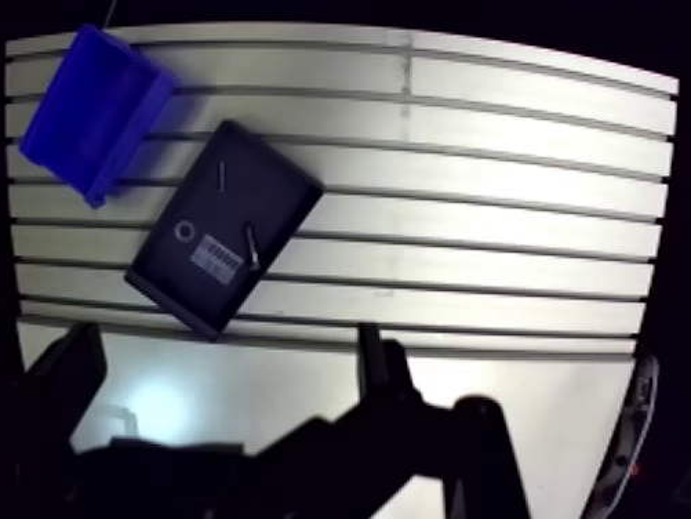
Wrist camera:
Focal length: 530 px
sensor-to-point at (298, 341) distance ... 60 centimetres
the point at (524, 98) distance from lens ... 52 centimetres
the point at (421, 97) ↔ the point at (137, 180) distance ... 32 centimetres
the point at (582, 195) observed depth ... 55 centimetres
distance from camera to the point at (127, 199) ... 55 centimetres
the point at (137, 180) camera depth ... 55 centimetres
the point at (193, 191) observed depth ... 55 centimetres
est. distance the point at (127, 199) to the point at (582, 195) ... 51 centimetres
